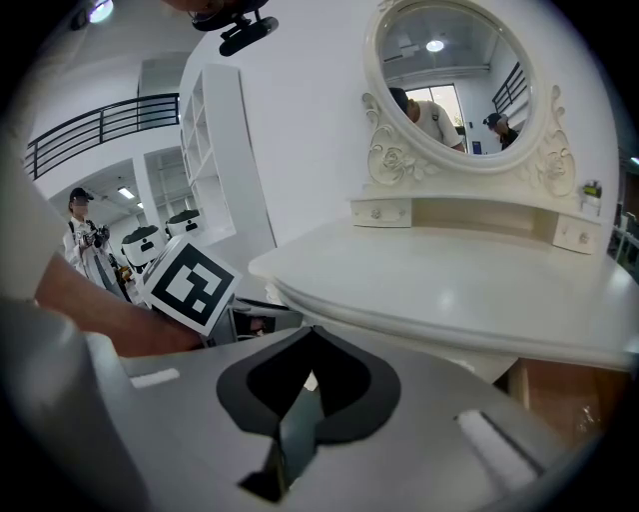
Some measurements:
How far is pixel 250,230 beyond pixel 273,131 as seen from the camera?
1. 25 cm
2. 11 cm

1

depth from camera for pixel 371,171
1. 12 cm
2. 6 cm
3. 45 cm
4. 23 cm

3

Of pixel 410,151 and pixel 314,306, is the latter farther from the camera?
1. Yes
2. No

2

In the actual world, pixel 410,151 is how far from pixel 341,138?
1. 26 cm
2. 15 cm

1

